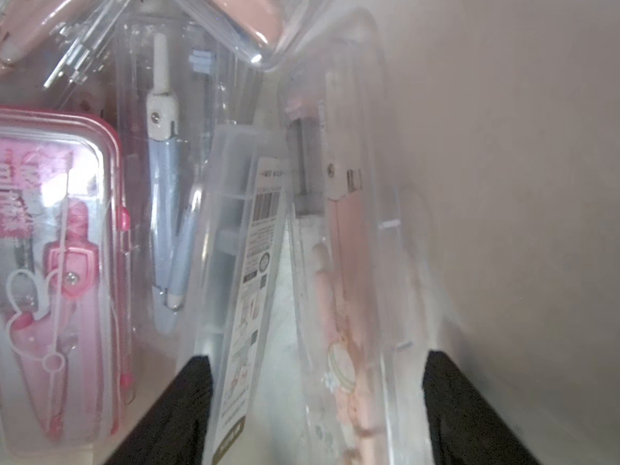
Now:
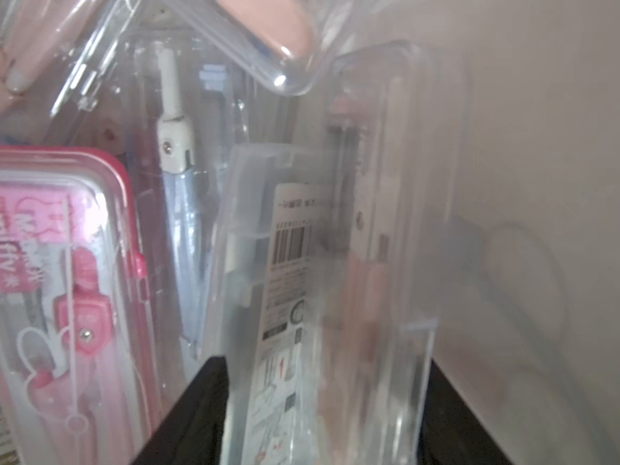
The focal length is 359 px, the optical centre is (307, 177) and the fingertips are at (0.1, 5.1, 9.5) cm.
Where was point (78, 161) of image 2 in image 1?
[80, 123]
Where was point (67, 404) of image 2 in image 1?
[46, 343]
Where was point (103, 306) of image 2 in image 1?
[91, 253]
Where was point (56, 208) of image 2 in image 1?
[59, 163]
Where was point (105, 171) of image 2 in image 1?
[103, 134]
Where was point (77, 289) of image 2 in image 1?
[68, 237]
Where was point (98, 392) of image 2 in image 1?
[76, 332]
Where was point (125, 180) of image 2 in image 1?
[118, 143]
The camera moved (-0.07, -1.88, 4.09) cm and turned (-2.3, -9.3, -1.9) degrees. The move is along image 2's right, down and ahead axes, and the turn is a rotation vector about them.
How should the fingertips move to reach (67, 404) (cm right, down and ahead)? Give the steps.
Match in image 1: (46, 343)
Lens distortion: small
With the camera's turn undone = (46, 343) rotated by (2.3, 9.3, 1.9) degrees = (125, 304)
Parallax in y = 304 − 404 = -100 px
Pixels from centre = 304 − 177 = 127 px
Depth = (focal length × move down − pixels from centre × move ahead) ÷ parallax = (359 × (-1.88) − 127 × 4.09) ÷ (-100) = (-674.92 − 519.43) ÷ (-100) = -1194.35 ÷ (-100) = 11.9 cm
Right of the camera ≈ -8.0 cm
Down from the camera ≈ 7.0 cm
Offset = (right, down, depth) − fingertips = (-8.0, 7.0, 11.9) − (0.1, 5.1, 9.5) = (-8.1, 1.9, 2.4) cm
Between the fingers? no
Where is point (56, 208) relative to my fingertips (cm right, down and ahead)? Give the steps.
Match in image 1: (59, 163)
Lens distortion: small
With the camera's turn undone = (59, 163) rotated by (2.3, 9.3, 1.9) degrees = (137, 144)
Parallax in x = 137 − 56 = 81 px
Pixels from centre = 137 − 307 = -170 px
Depth = (focal length × move right − pixels from centre × move ahead) ÷ parallax = (359 × (-0.07) − (-170) × 4.09) ÷ 81 = (-25.13 − (-695.3)) ÷ 81 = 670.17 ÷ 81 = 8.3 cm
Right of the camera = (x − centre x) × depth ÷ focal length = (56 − 307) × 8.3 ÷ 359 = -5.8 cm
Down from the camera = (y − centre y) × depth ÷ focal length = (208 − 177) × 8.3 ÷ 359 = 0.7 cm
Offset = (right, down, depth) − fingertips = (-5.8, 0.7, 8.3) − (0.1, 5.1, 9.5) = (-5.9, -4.4, -1.2) cm
Between the fingers? no
